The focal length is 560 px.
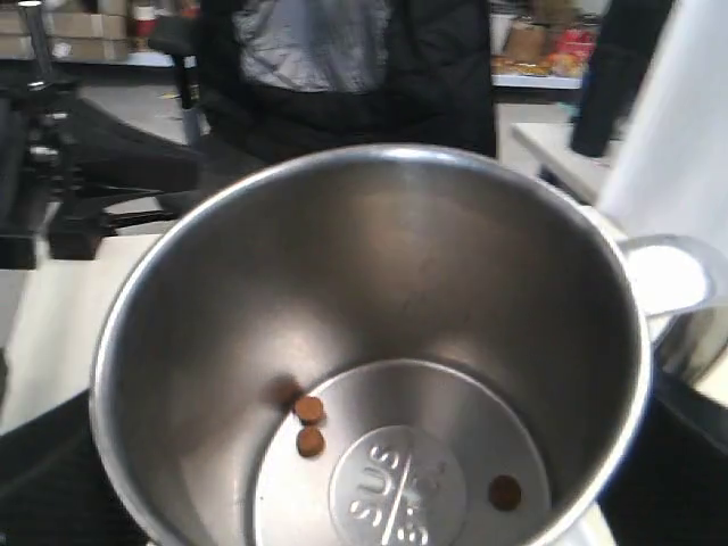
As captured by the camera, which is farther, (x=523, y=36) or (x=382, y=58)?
(x=523, y=36)

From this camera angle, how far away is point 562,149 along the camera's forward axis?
978mm

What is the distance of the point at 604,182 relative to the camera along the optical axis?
34.55 inches

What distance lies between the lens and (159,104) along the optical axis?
9.140 feet

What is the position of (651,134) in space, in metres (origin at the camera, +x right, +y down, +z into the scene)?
(0.342, -0.139, 0.672)

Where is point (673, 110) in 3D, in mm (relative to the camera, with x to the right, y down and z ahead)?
(350, -158, 637)

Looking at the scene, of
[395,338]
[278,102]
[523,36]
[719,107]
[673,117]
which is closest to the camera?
[395,338]

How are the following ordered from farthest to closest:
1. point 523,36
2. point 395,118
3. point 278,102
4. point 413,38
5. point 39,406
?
point 523,36 > point 278,102 > point 395,118 > point 413,38 > point 39,406

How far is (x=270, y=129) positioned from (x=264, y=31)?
22.5cm

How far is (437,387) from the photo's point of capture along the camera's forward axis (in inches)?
3.64

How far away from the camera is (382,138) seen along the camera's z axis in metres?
1.180

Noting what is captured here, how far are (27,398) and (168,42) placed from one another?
0.871m

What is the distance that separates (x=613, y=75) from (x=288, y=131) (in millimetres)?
701

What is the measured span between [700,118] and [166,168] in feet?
1.862

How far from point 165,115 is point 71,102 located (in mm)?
2568

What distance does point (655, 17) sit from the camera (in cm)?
81.1

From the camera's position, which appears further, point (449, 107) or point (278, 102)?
point (278, 102)

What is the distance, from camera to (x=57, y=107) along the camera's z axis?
0.956ft

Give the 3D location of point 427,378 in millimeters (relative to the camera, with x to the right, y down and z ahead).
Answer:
(11, 22, 96)

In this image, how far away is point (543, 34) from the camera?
10.166 ft

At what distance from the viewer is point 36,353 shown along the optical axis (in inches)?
19.01

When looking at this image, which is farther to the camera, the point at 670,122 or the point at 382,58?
the point at 382,58

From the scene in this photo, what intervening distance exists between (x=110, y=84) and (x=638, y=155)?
2.862 meters
